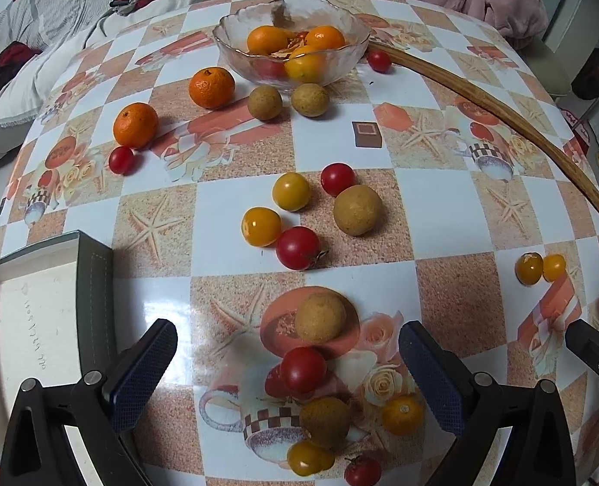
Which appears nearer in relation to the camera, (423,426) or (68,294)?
(423,426)

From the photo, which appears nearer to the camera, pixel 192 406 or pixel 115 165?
pixel 192 406

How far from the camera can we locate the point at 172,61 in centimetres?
22.0

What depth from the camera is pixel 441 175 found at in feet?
0.55

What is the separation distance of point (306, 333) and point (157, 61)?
32.2 cm

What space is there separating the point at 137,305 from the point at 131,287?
0.042 ft

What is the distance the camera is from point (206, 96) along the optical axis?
0.561ft

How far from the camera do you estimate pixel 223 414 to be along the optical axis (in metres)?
0.12

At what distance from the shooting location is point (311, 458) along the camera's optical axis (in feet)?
0.32

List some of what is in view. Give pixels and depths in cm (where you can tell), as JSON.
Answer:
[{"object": "shallow white tray", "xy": [42, 317]}, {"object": "glass bowl", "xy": [344, 60]}, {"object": "table", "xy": [241, 131], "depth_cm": 18.0}]

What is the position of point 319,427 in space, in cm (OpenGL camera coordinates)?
(1.0, -8.5, -10.1)

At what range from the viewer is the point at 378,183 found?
0.17 m

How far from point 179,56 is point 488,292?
36.3 centimetres

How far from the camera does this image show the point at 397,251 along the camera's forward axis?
150mm

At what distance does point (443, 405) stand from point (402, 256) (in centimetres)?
9.6

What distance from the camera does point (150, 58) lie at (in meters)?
0.23

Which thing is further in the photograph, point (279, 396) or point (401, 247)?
point (401, 247)

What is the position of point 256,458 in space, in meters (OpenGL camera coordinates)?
(-0.022, -0.122, -0.113)
